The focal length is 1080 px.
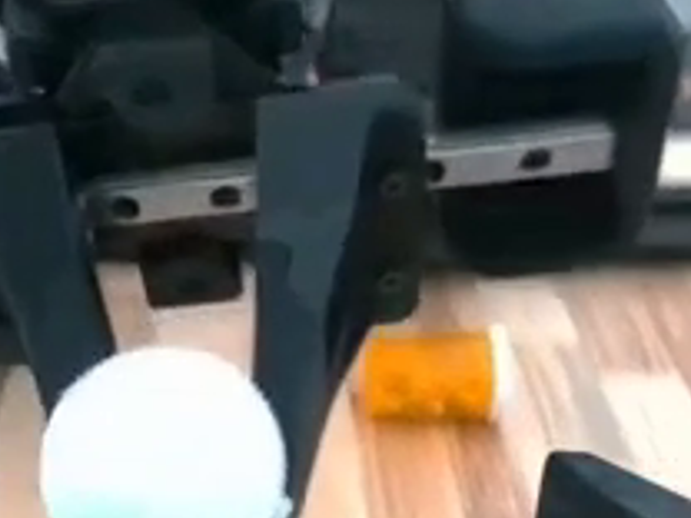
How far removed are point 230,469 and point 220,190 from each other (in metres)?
0.114

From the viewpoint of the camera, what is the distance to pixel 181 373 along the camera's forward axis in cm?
11.7

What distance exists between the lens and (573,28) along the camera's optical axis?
20.3 centimetres

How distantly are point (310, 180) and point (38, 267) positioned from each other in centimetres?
5.0

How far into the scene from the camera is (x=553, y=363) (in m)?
0.598

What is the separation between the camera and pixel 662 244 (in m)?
0.691

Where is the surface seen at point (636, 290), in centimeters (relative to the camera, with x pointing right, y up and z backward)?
(16.5, -2.0, -66.7)

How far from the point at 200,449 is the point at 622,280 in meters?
0.585

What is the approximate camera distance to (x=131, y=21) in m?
0.208

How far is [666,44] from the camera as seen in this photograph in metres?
0.204

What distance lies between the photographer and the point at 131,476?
0.373ft

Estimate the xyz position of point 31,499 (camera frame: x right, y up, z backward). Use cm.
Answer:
(-14.4, -11.0, -47.2)

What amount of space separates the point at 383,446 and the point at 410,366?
4.1cm

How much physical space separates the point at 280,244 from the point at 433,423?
37.4 centimetres

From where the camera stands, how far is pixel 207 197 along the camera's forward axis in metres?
0.217

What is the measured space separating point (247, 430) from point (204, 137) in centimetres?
11.0

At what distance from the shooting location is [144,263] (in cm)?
23.6

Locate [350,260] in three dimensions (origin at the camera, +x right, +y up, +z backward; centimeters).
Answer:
(0.0, -0.1, -18.8)
